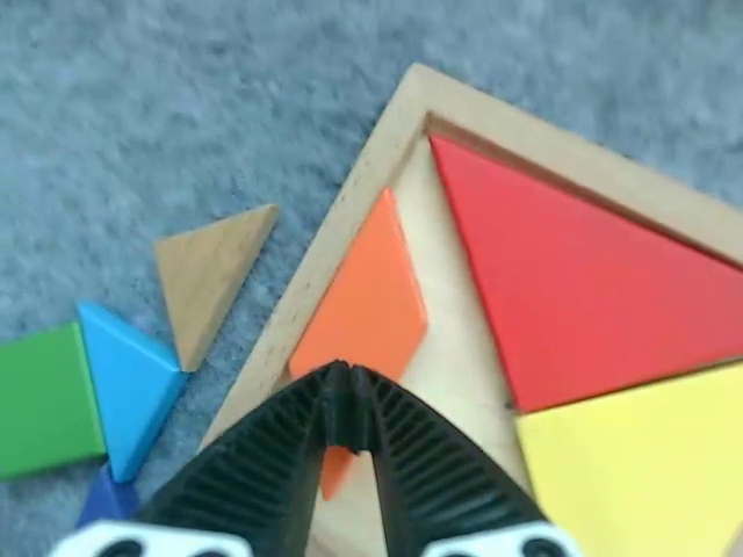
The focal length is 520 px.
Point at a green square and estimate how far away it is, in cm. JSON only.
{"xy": [50, 426], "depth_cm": 13.3}
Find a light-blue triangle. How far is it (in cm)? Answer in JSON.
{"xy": [137, 376], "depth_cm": 13.1}
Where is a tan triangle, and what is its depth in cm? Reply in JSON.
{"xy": [204, 263], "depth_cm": 12.9}
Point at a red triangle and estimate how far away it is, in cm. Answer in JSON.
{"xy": [599, 304], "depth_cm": 11.3}
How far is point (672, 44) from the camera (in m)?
0.122
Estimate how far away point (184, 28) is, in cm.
14.4
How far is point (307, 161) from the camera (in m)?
0.136
